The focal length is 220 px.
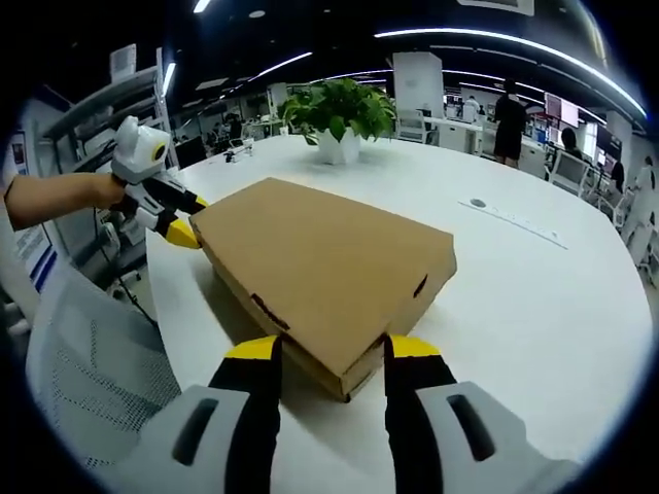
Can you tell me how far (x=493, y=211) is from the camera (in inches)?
14.75

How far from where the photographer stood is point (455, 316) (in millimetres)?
203

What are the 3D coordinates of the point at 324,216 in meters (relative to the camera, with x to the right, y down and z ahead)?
(-0.005, -0.025, 0.203)

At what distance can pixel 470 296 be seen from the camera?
0.720 feet

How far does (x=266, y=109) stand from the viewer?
5.525 m

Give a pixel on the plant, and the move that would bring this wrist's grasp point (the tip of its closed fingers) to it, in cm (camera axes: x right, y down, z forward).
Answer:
(335, 108), offset (0.3, -44.4, 41.2)

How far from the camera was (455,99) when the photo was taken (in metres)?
4.074

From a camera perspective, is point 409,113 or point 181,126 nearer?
point 409,113

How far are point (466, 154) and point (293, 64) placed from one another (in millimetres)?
6225

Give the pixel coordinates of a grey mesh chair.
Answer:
(82, 381)

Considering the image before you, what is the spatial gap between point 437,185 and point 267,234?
47.5 cm

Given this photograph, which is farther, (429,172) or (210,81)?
(210,81)

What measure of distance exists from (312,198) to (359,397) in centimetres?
20.7

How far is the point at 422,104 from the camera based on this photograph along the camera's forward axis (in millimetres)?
4197

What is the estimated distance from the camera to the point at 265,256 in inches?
6.37

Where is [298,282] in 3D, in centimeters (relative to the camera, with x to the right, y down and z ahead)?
(-2.0, 2.5, 13.6)

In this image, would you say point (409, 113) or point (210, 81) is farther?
point (210, 81)

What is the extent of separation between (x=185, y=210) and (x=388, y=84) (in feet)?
20.474

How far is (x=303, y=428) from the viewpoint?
5.12 inches
